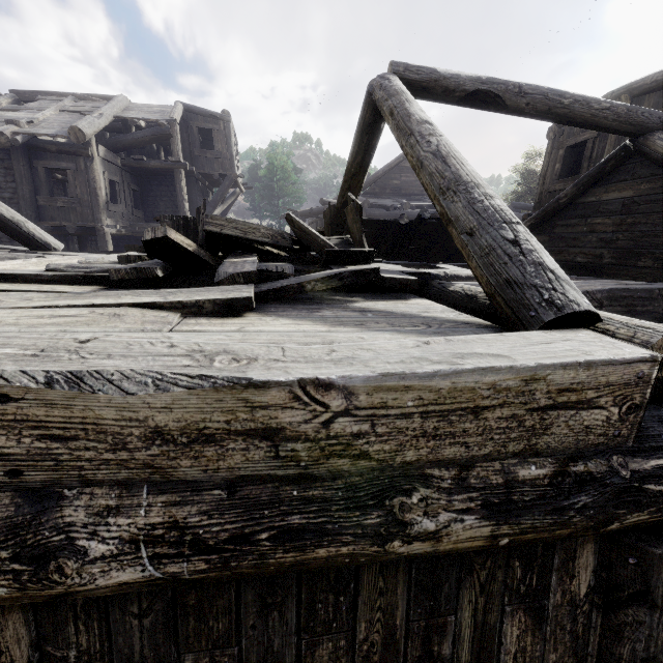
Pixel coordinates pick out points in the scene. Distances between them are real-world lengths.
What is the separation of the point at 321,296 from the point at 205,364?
81.7 inches

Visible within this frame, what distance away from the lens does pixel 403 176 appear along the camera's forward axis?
19.1 meters

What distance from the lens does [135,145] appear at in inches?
567

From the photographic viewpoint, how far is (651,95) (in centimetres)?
795

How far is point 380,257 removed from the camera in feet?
32.8

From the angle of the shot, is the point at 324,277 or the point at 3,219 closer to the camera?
the point at 324,277

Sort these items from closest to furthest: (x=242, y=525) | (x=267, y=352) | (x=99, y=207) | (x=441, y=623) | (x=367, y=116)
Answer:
(x=242, y=525) < (x=267, y=352) < (x=441, y=623) < (x=367, y=116) < (x=99, y=207)

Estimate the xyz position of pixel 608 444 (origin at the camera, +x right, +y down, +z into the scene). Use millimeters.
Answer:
(1177, 482, 1408)

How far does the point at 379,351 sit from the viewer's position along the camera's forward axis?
1396 mm

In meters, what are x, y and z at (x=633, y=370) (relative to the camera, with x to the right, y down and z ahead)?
(1.23, 0.16, 1.35)

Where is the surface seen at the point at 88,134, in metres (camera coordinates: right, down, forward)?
(-8.54, -6.94, 11.66)

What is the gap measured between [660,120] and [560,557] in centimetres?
760

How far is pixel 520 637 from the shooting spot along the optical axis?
1575 mm

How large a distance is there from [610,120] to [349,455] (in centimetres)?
751

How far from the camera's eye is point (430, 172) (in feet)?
10.3

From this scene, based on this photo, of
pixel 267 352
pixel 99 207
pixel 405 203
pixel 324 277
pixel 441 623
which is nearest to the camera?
pixel 267 352

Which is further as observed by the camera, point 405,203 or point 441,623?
point 405,203

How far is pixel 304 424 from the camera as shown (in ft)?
3.76

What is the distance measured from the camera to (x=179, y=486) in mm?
1130

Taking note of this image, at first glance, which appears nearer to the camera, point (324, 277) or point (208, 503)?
point (208, 503)

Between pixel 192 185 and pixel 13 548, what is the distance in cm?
1910

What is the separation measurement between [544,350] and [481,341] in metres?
0.25

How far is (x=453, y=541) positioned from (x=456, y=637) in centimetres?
66
